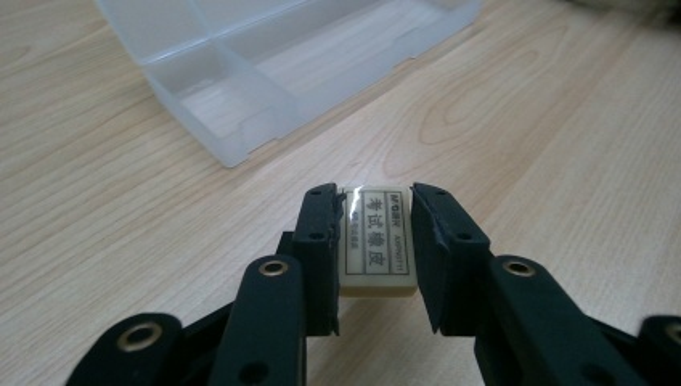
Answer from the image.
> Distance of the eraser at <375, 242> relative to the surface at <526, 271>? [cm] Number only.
3.9
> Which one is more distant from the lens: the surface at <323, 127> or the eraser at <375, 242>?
surface at <323, 127>
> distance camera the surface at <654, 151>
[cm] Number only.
18.0
